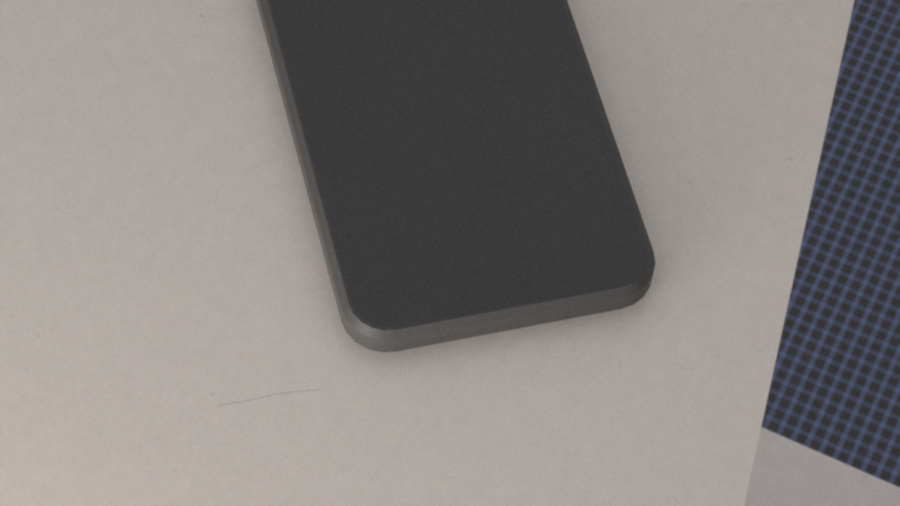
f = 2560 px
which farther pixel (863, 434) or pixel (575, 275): pixel (863, 434)
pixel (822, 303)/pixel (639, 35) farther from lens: pixel (822, 303)
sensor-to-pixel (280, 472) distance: 0.520 m
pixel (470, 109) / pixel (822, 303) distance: 1.698 m
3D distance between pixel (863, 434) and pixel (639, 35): 1.616 m
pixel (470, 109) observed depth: 0.561 m
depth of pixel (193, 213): 0.552 m
